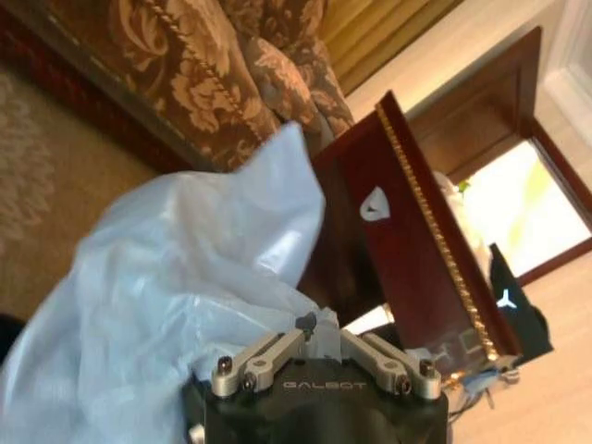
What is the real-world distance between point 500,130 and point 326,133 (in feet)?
6.923

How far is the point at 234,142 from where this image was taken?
3.254ft

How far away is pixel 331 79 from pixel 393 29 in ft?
6.403

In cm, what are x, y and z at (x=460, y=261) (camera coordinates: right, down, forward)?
(29.3, 5.1, 55.1)

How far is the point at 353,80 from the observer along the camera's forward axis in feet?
11.227

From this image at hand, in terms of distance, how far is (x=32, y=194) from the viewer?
2.361ft

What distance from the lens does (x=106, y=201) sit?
88.4cm

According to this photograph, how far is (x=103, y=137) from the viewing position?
972 millimetres

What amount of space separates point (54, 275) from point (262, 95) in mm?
802

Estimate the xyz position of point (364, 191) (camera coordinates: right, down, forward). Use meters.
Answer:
(0.145, -0.057, 0.677)

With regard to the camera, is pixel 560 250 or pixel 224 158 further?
pixel 560 250

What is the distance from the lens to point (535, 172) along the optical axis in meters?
2.675

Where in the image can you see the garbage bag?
(185, 288)

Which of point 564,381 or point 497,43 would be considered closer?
point 564,381

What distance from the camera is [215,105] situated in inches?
34.77

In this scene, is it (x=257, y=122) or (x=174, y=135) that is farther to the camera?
(x=257, y=122)

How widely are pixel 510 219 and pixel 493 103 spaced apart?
31.79 inches

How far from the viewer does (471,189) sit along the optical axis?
2.921 metres
